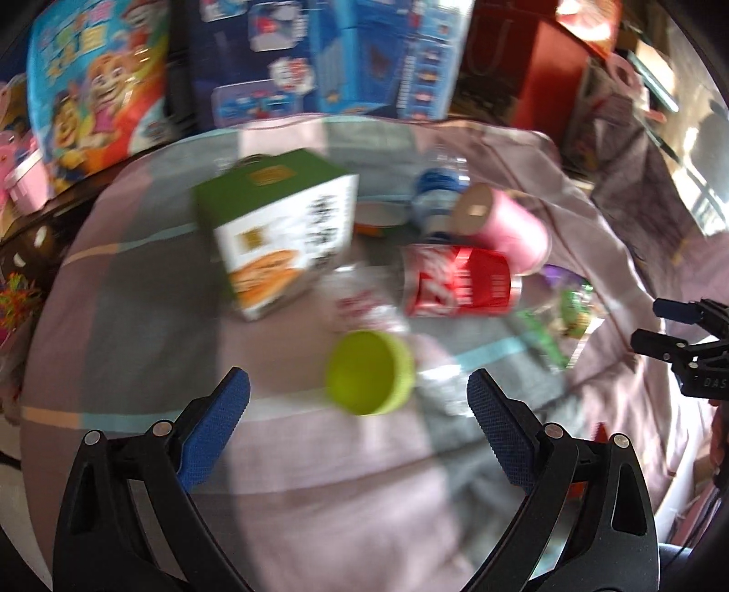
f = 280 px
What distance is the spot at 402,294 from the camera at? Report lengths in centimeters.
20.1 cm.
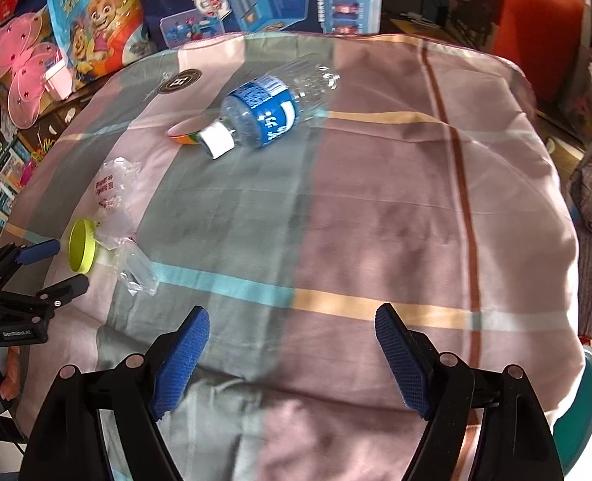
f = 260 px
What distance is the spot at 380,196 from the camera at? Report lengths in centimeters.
21.1 cm.
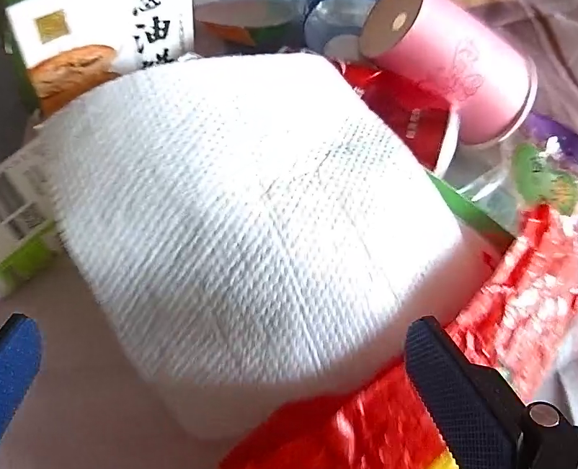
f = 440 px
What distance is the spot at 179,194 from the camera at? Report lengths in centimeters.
13.5 cm.
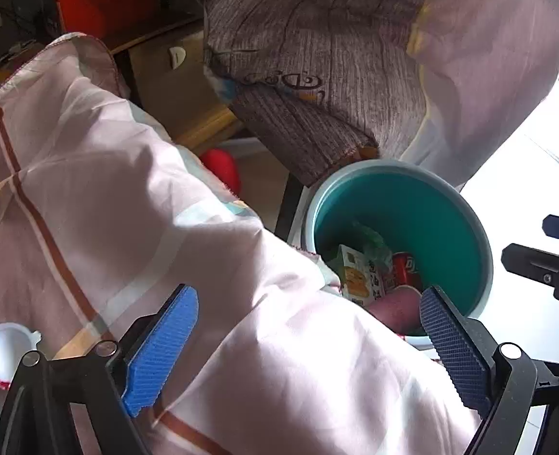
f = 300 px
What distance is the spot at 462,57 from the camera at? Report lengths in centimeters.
41.6 cm.
